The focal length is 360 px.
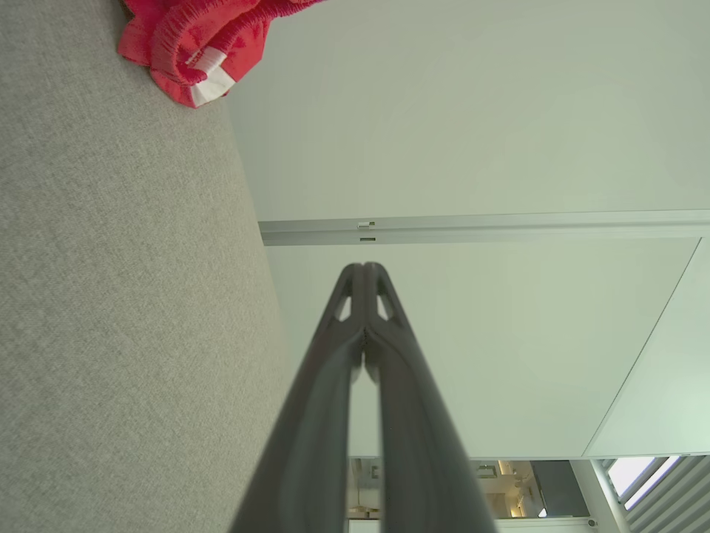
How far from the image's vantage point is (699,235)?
785 mm

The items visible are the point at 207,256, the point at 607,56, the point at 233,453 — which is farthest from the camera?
the point at 607,56

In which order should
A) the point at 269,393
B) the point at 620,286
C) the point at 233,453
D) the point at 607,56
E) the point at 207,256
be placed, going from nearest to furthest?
the point at 207,256, the point at 233,453, the point at 269,393, the point at 607,56, the point at 620,286

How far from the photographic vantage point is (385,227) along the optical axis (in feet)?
2.587

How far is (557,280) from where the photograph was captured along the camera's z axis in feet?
2.853

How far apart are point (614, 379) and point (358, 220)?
0.943 m

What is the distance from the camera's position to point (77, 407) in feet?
0.561

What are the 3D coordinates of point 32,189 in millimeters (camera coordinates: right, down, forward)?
(-137, -33, 147)

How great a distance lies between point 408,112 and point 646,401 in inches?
50.58

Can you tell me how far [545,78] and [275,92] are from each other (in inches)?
18.26

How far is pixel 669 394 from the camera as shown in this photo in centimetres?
118.1

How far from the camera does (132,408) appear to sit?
0.208 meters

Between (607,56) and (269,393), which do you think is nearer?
(269,393)

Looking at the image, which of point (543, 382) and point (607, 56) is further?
point (543, 382)

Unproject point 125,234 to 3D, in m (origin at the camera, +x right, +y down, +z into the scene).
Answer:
(-0.130, -0.018, 0.202)

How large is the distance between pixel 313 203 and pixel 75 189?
60.1 cm

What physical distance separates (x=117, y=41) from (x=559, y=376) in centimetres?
125.2

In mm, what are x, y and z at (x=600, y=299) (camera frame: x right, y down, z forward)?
(617, 82, 901)

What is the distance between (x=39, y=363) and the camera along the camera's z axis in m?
0.152

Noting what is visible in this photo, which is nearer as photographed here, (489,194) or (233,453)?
(233,453)

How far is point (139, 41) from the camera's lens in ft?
0.636

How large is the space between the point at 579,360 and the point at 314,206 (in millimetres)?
879

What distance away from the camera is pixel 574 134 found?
0.651m
